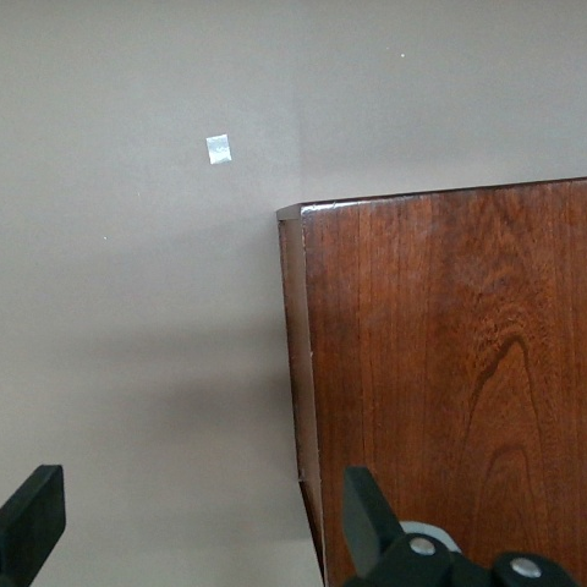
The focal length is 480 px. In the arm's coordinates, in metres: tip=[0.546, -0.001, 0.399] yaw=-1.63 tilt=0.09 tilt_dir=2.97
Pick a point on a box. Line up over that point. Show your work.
Box: at (462, 379)
Going straight down, the gripper lands at: (228, 292)
Offset right in the image ≈ 0.181 m
Offset up in the image ≈ -0.036 m
Image right, in the arm's axes = (cos(yaw), sin(yaw)) = (cos(-1.63), sin(-1.63)) = (-0.059, -0.998)
Image up, in the arm's axes = (-sin(yaw), cos(yaw)) = (0.998, -0.059)
Move = offset right × image right + offset up × image up = 0.181 × (-0.059, -0.998) + (-0.036) × (0.998, -0.059) = (-0.047, -0.179) m
Goal = tip + move = (0.546, -0.001) + (-0.047, -0.179) = (0.499, -0.180) m
Distance to move = √((-0.047)² + (-0.179)²) = 0.185 m
Lined up already (within 0.02 m)? 0.185 ≥ 0.02, so no
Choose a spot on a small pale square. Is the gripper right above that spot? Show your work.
Small pale square: at (218, 149)
Going straight down, the gripper lands at: (228, 292)
Offset right in the image ≈ -0.009 m
Offset up in the image ≈ 0.163 m
Image right, in the arm's axes = (cos(yaw), sin(yaw)) = (cos(-1.63), sin(-1.63)) = (-0.059, -0.998)
Image up, in the arm's axes = (-sin(yaw), cos(yaw)) = (0.998, -0.059)
Move = offset right × image right + offset up × image up = -0.009 × (-0.059, -0.998) + 0.163 × (0.998, -0.059) = (0.163, -0.001) m
Goal = tip + move = (0.546, -0.001) + (0.163, -0.001) = (0.709, -0.002) m
Distance to move = √(0.163² + (-0.001)²) = 0.163 m
Lined up (within 0.02 m)? 0.163 ≥ 0.02, so no
